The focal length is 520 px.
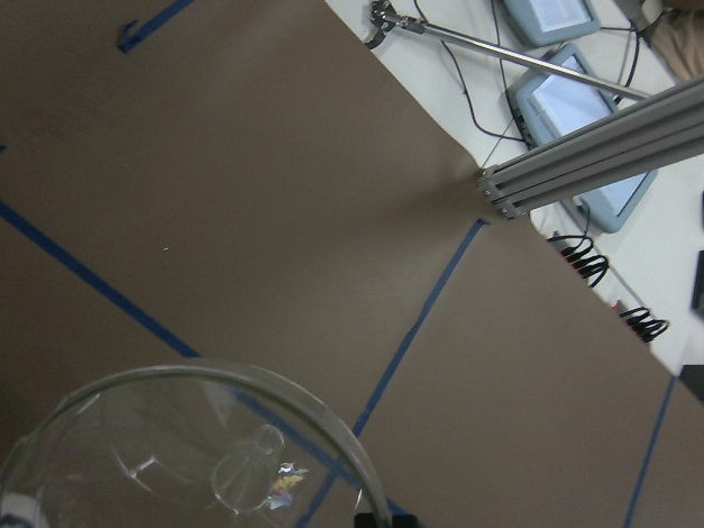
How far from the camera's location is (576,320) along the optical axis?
69.9 centimetres

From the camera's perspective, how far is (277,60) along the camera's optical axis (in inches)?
21.74

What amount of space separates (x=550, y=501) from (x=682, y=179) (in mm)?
784

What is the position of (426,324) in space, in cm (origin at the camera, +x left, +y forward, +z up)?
(-8.3, 58.4, -6.7)

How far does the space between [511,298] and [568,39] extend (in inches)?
22.21

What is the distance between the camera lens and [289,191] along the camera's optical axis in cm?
53.3

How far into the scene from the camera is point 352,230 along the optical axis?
0.56m

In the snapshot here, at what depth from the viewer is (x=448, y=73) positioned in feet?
2.66

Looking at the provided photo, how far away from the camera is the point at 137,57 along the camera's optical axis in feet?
1.58

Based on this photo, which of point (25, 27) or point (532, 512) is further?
point (532, 512)

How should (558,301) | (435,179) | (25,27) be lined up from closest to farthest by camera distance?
(25,27) → (435,179) → (558,301)

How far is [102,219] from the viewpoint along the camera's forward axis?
445 mm

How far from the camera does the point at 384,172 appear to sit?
1.945 feet

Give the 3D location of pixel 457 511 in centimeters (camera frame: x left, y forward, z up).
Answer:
(-11.4, 56.2, -26.7)

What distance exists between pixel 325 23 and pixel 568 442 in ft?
1.92

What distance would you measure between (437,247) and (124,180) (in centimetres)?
34.1

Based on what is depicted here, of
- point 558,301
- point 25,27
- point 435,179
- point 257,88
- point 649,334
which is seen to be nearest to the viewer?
point 25,27

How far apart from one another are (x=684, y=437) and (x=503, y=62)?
2.126 ft

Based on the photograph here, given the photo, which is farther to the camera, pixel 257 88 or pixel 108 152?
pixel 257 88

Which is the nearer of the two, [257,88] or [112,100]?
[112,100]

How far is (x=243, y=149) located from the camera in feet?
1.70

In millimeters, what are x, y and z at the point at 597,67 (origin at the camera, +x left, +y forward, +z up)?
(-472, 1000, 376)

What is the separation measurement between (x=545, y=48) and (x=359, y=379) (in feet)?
2.34
